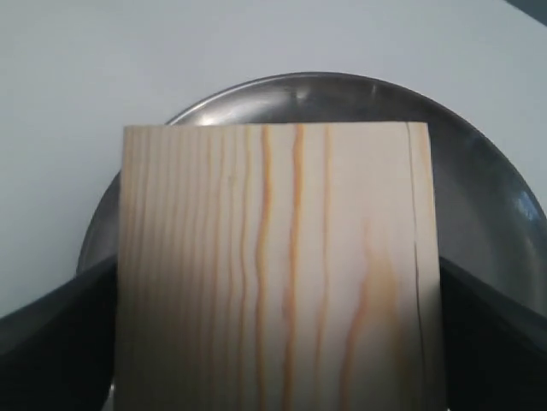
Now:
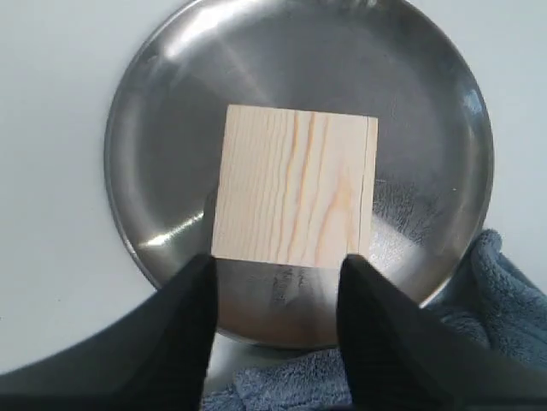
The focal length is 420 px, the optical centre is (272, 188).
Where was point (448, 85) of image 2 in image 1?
[491, 186]
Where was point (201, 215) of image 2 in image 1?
hidden
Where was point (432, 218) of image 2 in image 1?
hidden
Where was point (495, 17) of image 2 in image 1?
[536, 112]
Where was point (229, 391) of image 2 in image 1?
out of view
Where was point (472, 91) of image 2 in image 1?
[522, 193]
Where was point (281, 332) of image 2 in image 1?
out of view
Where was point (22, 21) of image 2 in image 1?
[16, 124]
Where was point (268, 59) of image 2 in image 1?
hidden
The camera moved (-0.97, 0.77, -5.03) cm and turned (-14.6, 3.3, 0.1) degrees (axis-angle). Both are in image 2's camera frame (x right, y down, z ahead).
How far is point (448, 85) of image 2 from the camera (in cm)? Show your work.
Same point in image 1: (491, 186)
Lens distortion: small
Corrected for the turn = (491, 186) rotated by (14.6, -3.3, -0.1) degrees = (468, 78)
Parallax in x = 468 - 448 = 20 px
Pixels from centre = 468 - 272 = 196 px
Depth = (focal length * move right - pixels from centre * move ahead) / parallax = (420 * (-0.97) - 196 * (-5.03)) / 20 = (-407.4 - (-985.88)) / 20 = 578.48 / 20 = 28.9 cm
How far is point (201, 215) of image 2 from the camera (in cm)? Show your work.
Same point in image 1: hidden, so can't triangulate
Depth by eye: about 29.0 cm
